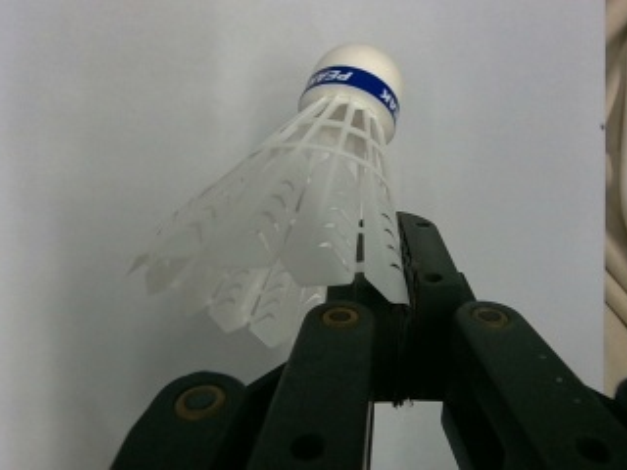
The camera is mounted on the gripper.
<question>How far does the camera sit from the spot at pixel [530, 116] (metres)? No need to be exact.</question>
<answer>Looks like 0.18 meters.</answer>
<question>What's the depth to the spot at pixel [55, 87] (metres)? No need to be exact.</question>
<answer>It's 0.17 meters away.</answer>
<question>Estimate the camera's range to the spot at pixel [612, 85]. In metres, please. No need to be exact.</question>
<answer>The depth is 0.22 meters.</answer>
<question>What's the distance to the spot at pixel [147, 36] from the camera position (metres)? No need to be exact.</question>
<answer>That's 0.17 meters.</answer>
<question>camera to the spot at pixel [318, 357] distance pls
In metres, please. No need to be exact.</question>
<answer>It's about 0.06 meters away.</answer>
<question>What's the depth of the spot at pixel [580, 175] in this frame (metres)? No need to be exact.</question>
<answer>The depth is 0.18 meters.</answer>
